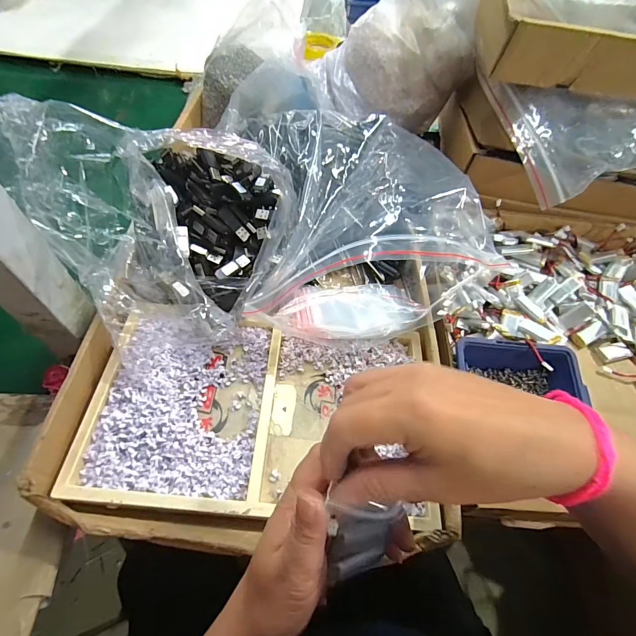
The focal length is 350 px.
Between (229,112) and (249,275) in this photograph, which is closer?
(249,275)

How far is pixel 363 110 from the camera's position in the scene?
0.538 m

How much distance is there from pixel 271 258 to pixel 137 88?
2.004 feet

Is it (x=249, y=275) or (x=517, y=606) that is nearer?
(x=249, y=275)

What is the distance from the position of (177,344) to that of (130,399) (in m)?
0.072

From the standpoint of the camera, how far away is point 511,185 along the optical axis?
47.5 cm

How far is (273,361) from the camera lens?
1.205 ft

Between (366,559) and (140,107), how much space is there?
2.703 feet

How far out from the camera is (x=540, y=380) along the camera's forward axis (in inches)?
14.81

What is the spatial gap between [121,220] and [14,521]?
0.908 feet

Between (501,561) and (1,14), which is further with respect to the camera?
(501,561)

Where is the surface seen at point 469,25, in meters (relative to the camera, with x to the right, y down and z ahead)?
(0.207, -0.402, 0.475)

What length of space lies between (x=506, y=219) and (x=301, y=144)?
0.982ft

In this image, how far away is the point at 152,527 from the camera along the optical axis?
279 mm

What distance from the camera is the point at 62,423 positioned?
0.301 meters

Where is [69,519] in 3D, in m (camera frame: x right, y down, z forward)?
(-0.191, 0.153, 0.267)

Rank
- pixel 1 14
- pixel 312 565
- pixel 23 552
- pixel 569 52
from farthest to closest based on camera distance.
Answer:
pixel 1 14, pixel 569 52, pixel 23 552, pixel 312 565

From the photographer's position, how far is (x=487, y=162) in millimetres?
470

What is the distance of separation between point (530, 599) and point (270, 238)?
1.246 metres

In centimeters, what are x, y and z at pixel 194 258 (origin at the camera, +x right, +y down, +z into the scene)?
(-13.6, -6.6, 38.0)

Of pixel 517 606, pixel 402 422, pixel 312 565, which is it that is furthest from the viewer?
pixel 517 606

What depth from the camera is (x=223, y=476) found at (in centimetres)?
31.6

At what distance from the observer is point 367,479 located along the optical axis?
0.181 meters
